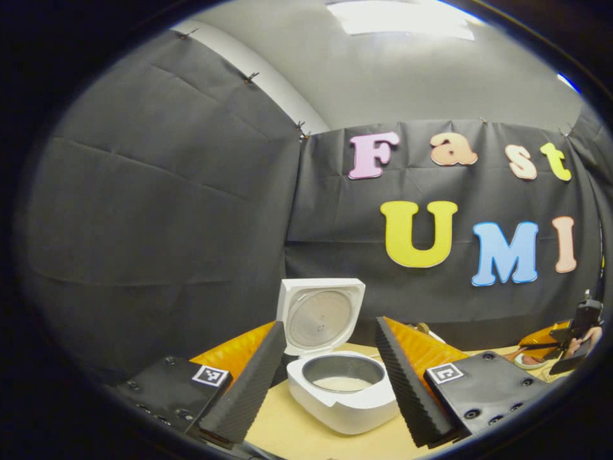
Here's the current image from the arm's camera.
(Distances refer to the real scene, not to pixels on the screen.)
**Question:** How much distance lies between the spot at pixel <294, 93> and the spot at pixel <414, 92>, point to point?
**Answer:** Around 1.58 meters, point to point.

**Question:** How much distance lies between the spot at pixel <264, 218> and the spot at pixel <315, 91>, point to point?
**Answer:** Around 2.45 meters, point to point.

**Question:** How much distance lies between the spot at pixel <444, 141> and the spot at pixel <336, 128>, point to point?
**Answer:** Around 2.59 meters, point to point.

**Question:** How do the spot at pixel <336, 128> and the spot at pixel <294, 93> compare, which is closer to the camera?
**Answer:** the spot at pixel <294, 93>

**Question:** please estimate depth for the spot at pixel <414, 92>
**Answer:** Its depth is about 1.69 meters.

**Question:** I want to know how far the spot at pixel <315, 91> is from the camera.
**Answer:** Around 2.23 meters.

